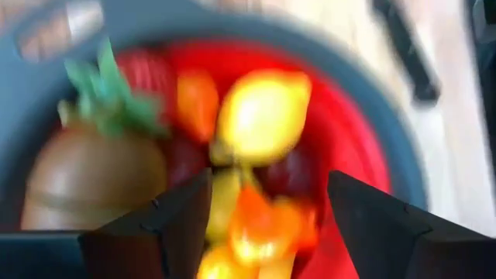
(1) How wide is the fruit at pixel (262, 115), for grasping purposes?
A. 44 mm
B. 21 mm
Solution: A
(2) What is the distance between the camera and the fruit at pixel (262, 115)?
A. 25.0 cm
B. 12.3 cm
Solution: B
